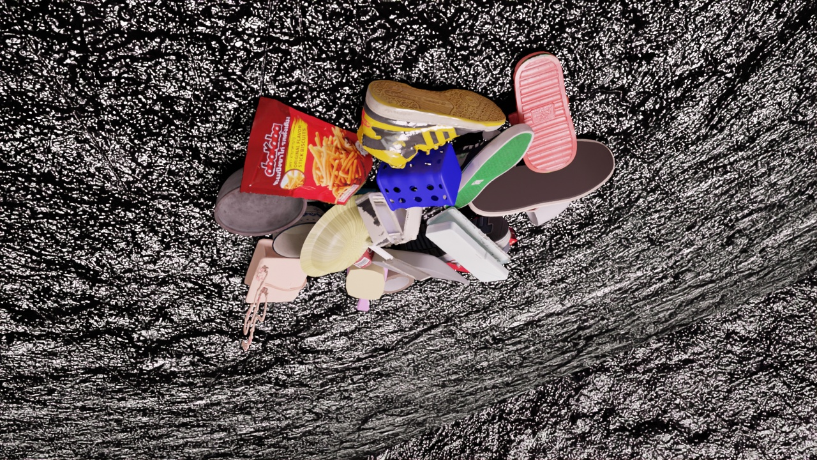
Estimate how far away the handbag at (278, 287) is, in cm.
114.8
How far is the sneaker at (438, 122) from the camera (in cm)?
91.7
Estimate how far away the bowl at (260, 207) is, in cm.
95.2
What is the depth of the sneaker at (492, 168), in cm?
101.8
